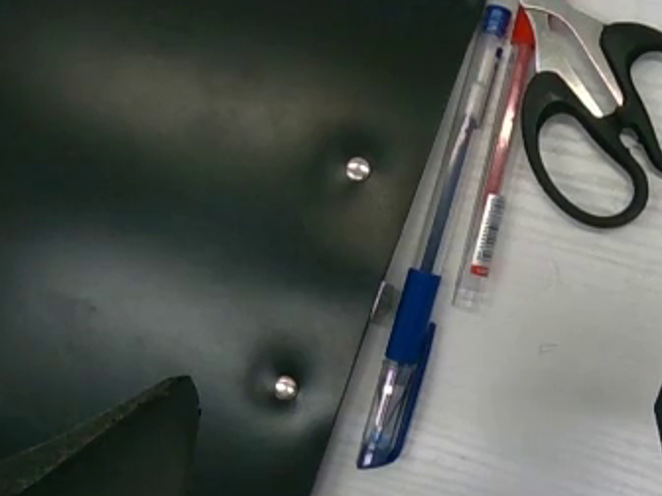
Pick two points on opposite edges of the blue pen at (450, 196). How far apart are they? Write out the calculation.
Real size ≈ 14.7 cm
Edges: (377, 466), (502, 8)
Size in the image = √((502 − 377)² + (466 − 8)²) = 475 px
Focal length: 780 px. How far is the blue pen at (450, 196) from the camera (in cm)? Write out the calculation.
Distance = focal length × real size ÷ size in the image = 780 × 14.7 ÷ 475 = 24.1 cm
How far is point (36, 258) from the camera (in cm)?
26.0
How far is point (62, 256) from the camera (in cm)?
25.8
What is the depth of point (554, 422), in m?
0.240
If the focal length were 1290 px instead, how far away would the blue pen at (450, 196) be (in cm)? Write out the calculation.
Distance = focal length × real size ÷ size in the image = 1290 × 14.7 ÷ 475 = 39.9 cm
